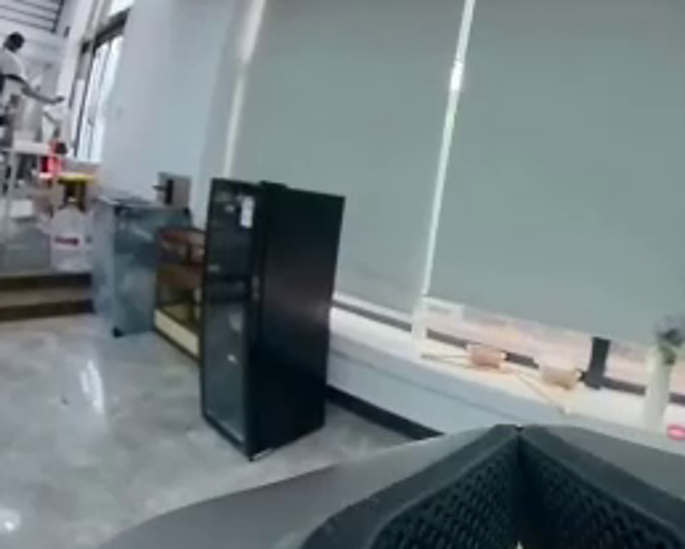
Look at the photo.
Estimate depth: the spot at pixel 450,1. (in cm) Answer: 167.3 centimetres
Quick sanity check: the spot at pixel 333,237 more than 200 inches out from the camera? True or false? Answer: false
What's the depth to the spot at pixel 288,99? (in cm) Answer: 250.7 centimetres
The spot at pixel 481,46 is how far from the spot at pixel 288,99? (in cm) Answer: 133.6 centimetres
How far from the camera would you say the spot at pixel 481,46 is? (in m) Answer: 1.572 metres
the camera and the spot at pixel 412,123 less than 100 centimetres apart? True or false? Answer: false
